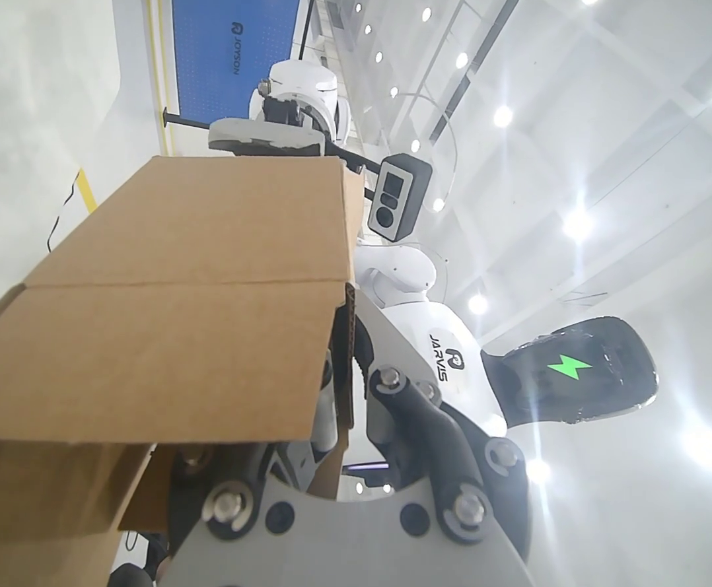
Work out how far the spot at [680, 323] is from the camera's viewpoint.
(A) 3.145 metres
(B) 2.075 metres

(A)

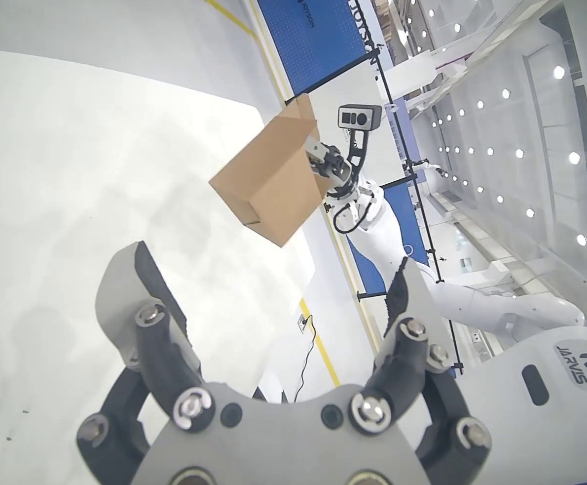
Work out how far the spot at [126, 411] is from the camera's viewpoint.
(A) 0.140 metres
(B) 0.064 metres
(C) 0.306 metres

(B)

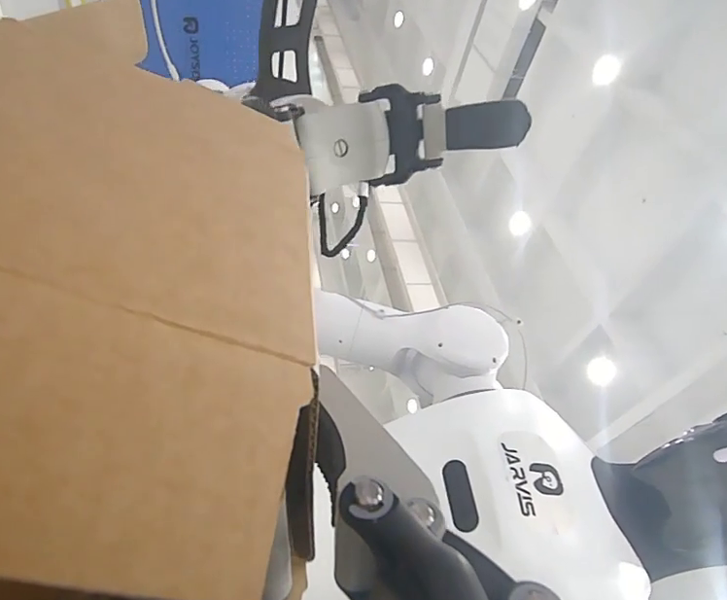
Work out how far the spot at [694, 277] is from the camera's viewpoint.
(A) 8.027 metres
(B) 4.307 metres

(B)

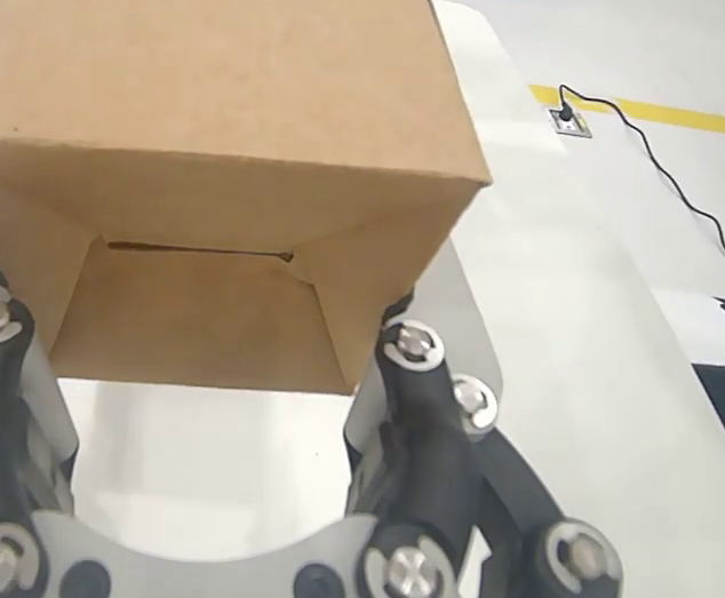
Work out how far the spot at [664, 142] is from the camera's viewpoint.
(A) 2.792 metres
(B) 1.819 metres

(B)

